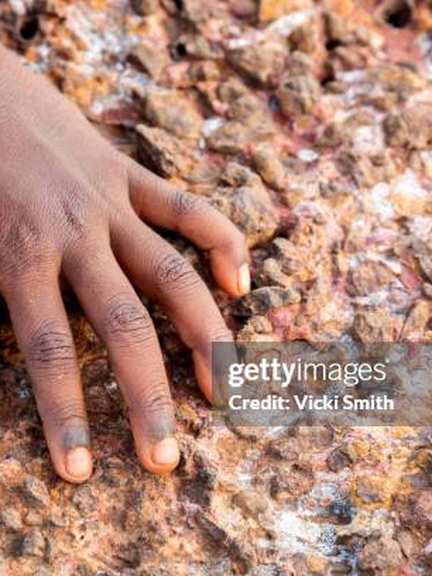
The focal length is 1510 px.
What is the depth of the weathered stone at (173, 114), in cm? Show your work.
Endpoints: (144, 99), (203, 124)
Actual size ≈ 2.2 cm
Size in pixels = √((203 - 144)² + (124 - 99)²) = 64 px
Distance = focal length × actual size / size in pixels = 1510 × 2.2 / 64 = 51.9 cm
